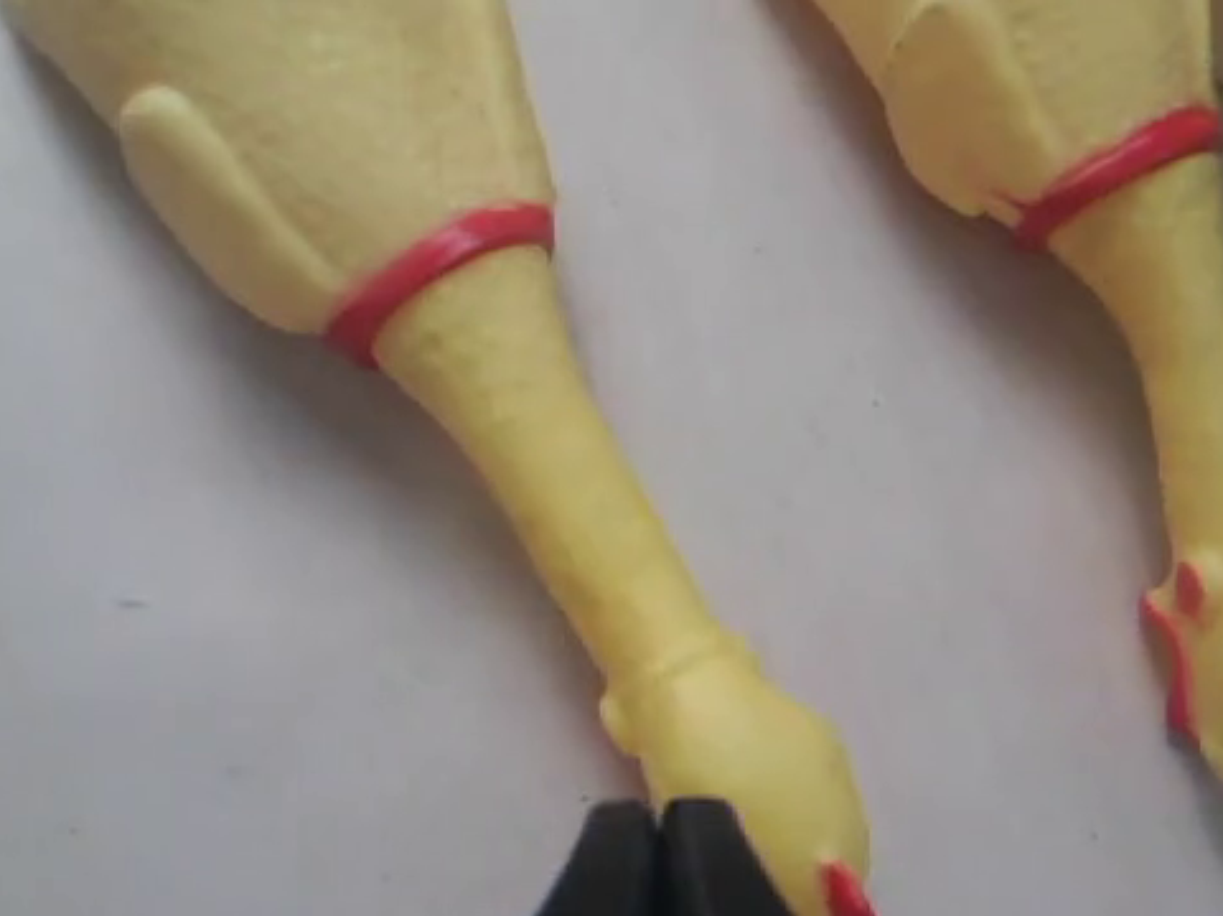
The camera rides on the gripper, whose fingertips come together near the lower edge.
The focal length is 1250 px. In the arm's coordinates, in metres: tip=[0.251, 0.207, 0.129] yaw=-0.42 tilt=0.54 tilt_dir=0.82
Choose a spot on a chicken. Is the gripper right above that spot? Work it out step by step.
Chicken: pixel (339, 153)
Where the gripper would land: (505, 811)
Offset right in the picture ≈ -0.039 m
Offset up in the picture ≈ 0.117 m
Picture right, in the arm's axes = (cos(yaw), sin(yaw)) = (cos(-0.42), sin(-0.42)) = (0.913, -0.408)
Picture up, in the arm's axes = (-sin(yaw), cos(yaw)) = (0.408, 0.913)
Move = offset right * picture right + offset up * picture up = -0.039 * (0.913, -0.408) + 0.117 * (0.408, 0.913) = (0.012, 0.123) m
Goal = tip + move = (0.251, 0.207) + (0.012, 0.123) = (0.263, 0.330) m
Length of the move = sqrt(0.012^2 + 0.123^2) = 0.124 m
Lined up (within 0.02 m)? 0.124 >= 0.02, so no
